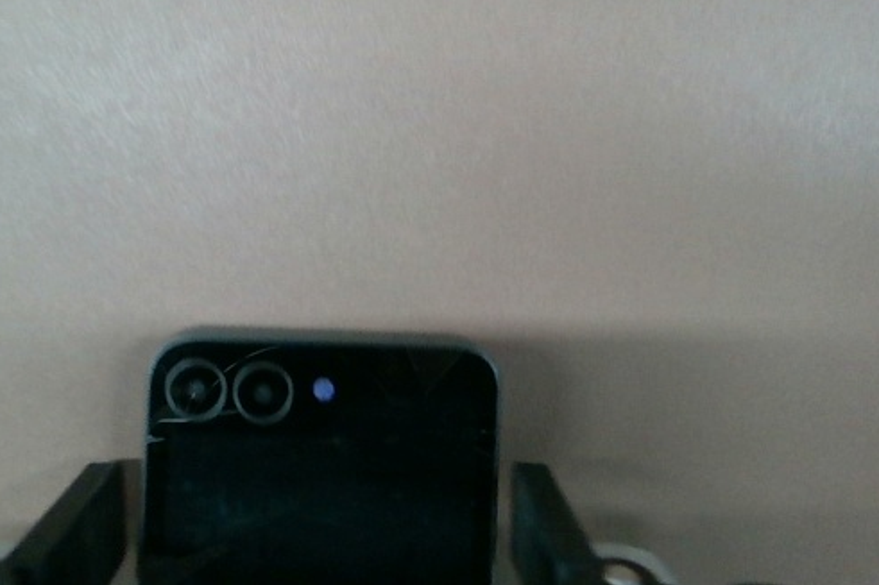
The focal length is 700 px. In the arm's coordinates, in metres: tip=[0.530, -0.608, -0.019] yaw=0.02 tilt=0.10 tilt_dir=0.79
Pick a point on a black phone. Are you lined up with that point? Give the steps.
Black phone: pixel (319, 491)
Spot straight below the gripper: (318, 482)
Offset right in the image ≈ 0.000 m
Offset up in the image ≈ 0.008 m
Image right, in the arm's axes = (cos(yaw), sin(yaw)) = (cos(0.02), sin(0.02)) = (1.000, 0.020)
Image up, in the arm's axes = (-sin(yaw), cos(yaw)) = (-0.020, 1.000)
Move = offset right × image right + offset up × image up = 0.000 × (1.000, 0.020) + 0.008 × (-0.020, 1.000) = (0.000, 0.008) m
New position = tip + move = (0.530, -0.608) + (0.000, 0.008) = (0.530, -0.600) m
Length of the move = √(0.000² + 0.008²) = 0.008 m
Lined up (within 0.02 m)? 0.008 < 0.02, so yes
